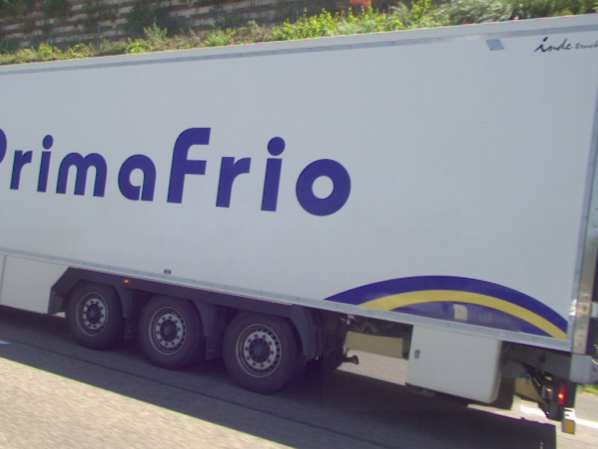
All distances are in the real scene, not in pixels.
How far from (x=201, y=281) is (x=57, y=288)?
8.27ft

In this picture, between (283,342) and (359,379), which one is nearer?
(283,342)

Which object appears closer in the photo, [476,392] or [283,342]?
[476,392]

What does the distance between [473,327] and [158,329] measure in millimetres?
3802

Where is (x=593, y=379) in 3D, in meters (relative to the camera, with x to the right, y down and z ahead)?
(2.76, 1.43, 5.86)

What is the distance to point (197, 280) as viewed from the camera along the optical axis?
22.7 feet

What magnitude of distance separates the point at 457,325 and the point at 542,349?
0.90 m

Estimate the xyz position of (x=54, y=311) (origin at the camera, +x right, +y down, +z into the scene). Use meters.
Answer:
(-3.55, 1.21, 7.87)

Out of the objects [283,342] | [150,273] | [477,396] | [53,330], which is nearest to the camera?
[477,396]

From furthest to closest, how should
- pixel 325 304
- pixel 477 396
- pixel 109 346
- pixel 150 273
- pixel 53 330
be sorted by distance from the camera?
pixel 53 330
pixel 109 346
pixel 150 273
pixel 325 304
pixel 477 396

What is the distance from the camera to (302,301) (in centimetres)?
637

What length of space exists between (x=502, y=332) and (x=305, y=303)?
6.43 feet

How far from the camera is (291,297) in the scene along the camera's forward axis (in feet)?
21.1

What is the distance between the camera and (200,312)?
24.5 ft

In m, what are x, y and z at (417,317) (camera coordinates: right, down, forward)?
(1.15, 0.89, 5.89)

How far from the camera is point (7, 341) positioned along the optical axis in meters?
7.20

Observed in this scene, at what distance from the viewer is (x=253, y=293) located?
6607 mm

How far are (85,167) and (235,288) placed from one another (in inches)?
118

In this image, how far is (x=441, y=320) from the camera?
580cm

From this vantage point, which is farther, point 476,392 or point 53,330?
point 53,330

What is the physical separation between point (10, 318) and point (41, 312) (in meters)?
1.76

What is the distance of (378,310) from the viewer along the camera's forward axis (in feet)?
19.8

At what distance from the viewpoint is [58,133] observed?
815 cm
